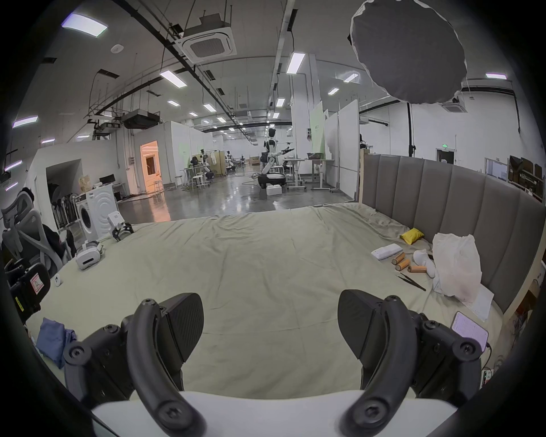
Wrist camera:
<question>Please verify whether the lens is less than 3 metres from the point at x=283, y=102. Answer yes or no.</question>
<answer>No</answer>
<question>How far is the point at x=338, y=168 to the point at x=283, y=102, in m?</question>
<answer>4.815 metres</answer>
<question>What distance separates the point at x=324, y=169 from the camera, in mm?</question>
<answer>4050 millimetres</answer>
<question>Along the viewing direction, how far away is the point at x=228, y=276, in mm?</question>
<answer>463 millimetres</answer>
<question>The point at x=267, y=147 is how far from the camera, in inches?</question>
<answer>146.8 inches</answer>
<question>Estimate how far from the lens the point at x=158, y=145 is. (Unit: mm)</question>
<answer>5264 millimetres</answer>
